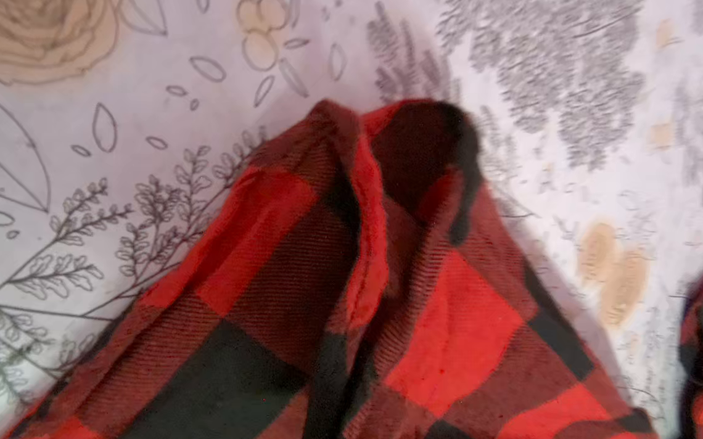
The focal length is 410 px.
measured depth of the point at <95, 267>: 9.8cm
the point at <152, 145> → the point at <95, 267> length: 3.1cm
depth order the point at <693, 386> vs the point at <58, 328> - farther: The point at <693, 386>
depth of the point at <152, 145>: 9.9cm
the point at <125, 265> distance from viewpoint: 10.1cm
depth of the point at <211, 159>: 10.7cm
